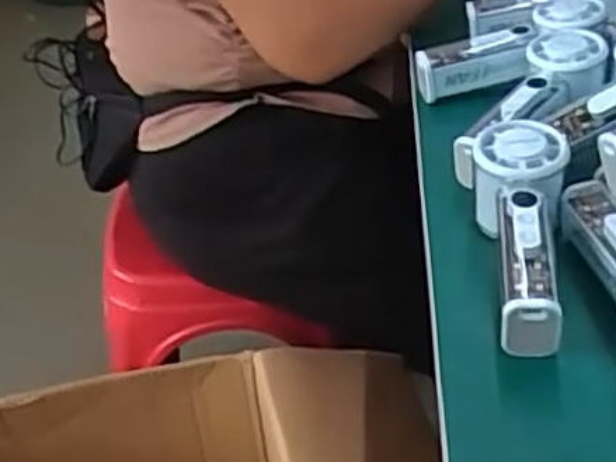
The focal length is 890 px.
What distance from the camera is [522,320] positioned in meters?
0.459

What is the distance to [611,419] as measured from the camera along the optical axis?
437mm

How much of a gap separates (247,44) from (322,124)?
0.127 metres

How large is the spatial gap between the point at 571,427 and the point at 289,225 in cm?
48.3

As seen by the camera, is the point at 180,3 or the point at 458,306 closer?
the point at 458,306

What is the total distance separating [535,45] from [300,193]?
31.8 centimetres

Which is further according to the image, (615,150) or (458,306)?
(458,306)

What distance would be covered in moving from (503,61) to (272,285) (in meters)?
0.361

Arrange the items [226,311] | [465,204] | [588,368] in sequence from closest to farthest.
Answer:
[588,368], [465,204], [226,311]

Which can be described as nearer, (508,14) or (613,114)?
(613,114)

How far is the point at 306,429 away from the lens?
2.740 feet

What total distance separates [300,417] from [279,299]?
0.474 ft

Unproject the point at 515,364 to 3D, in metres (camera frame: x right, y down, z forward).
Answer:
(0.110, 0.071, 0.471)

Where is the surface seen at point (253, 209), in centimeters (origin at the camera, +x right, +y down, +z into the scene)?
(-5.5, -2.1, 90.1)

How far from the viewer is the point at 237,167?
90.7 centimetres

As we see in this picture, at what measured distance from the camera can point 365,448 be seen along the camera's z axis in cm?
80.7

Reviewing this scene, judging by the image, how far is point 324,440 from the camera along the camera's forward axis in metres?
0.825

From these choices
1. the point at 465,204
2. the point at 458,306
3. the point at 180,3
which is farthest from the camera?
the point at 180,3

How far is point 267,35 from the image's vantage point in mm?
781

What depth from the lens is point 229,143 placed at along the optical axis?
2.996ft

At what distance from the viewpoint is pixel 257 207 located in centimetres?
90.0

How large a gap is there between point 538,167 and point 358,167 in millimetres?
364

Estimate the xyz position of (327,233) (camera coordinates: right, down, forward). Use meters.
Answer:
(0.019, 0.003, 0.879)
